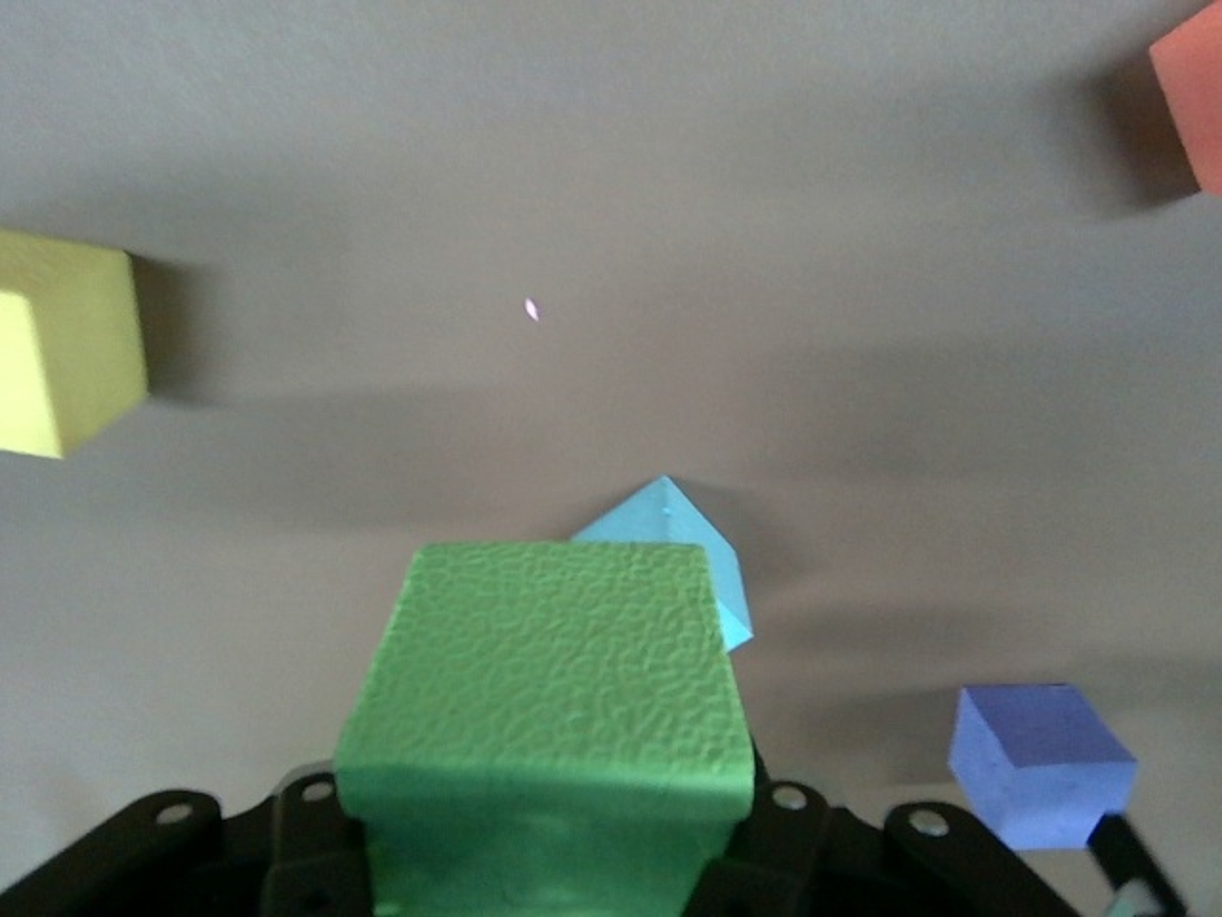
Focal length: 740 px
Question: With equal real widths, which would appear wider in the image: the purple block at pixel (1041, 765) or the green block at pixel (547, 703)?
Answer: the green block

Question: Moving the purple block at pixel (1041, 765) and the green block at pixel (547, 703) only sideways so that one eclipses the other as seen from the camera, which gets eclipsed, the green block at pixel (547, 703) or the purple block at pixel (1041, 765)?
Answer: the purple block

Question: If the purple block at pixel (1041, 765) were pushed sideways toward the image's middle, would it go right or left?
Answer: left

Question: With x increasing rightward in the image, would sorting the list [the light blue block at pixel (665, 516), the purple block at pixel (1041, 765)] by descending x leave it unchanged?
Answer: no

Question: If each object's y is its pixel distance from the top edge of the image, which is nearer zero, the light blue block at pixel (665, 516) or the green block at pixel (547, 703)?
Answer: the light blue block

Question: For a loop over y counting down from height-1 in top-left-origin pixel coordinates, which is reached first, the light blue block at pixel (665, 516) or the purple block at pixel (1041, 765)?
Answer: the purple block

